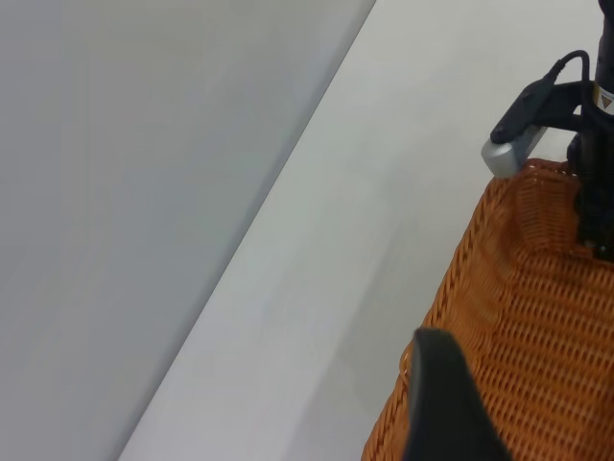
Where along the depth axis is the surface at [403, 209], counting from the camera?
672 mm.
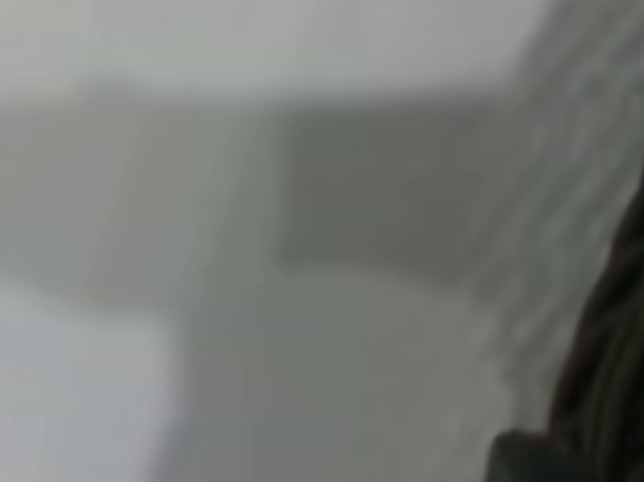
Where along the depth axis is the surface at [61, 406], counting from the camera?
188 mm.
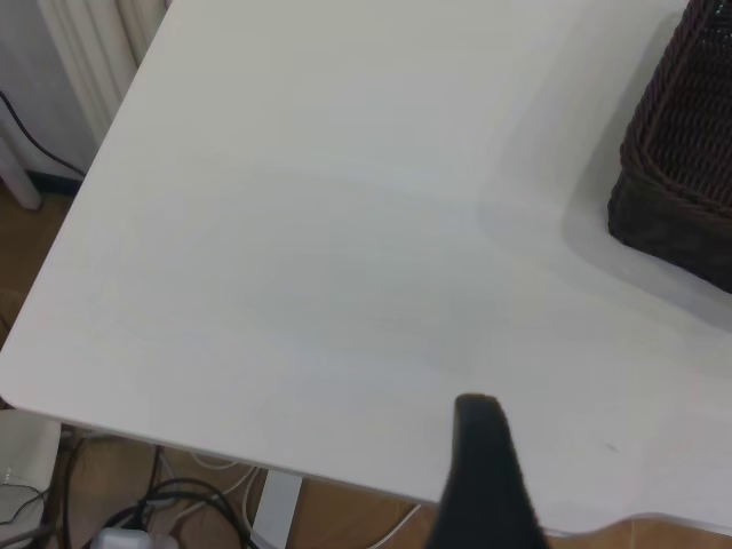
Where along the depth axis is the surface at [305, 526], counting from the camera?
1495 mm.
